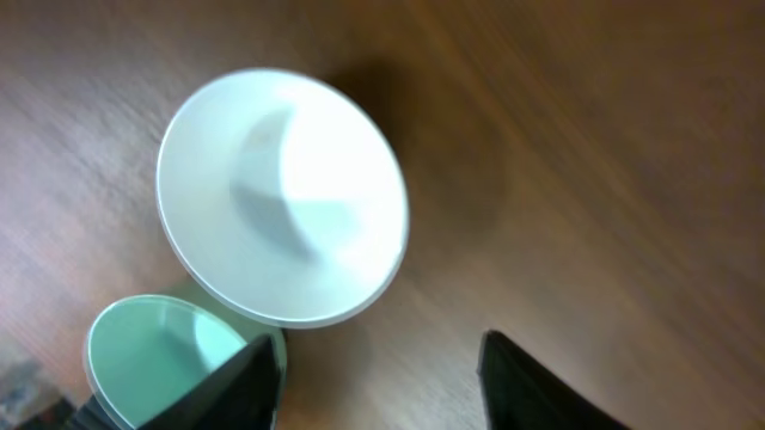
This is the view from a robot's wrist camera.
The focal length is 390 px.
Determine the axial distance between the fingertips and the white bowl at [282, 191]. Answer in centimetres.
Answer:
about 13 cm
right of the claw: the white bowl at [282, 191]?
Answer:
no
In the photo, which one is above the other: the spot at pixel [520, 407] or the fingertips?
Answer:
the fingertips
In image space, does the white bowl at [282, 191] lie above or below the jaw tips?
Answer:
above
